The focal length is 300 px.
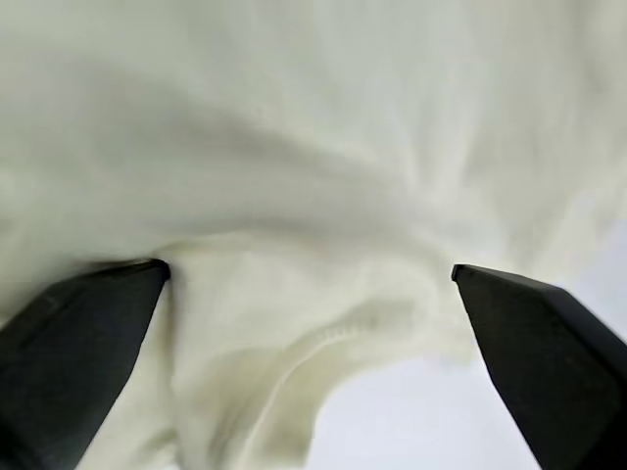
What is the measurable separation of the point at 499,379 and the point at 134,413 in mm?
109

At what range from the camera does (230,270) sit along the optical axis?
95 mm

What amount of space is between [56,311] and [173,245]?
0.033 metres

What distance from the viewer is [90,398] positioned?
66 mm

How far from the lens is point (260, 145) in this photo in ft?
0.289

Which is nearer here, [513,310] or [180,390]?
[513,310]

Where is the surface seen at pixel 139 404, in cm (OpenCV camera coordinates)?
(-5.6, 4.9, 9.6)

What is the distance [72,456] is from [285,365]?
0.074 metres

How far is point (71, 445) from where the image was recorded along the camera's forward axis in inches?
2.38

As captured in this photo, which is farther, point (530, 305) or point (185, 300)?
point (185, 300)

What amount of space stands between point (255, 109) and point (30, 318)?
0.231ft

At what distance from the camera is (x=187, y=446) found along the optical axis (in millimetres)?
116

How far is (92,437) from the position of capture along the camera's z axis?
2.66 inches

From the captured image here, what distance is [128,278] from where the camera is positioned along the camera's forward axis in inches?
2.91

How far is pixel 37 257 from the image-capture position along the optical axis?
7.3 cm

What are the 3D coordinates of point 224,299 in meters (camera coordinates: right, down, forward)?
(-0.029, 0.015, 0.098)

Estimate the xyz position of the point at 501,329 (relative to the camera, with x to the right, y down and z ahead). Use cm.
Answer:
(4.8, 2.0, 7.6)

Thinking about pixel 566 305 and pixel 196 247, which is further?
pixel 196 247

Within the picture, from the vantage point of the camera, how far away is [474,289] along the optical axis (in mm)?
89

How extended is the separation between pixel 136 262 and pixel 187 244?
0.046 feet
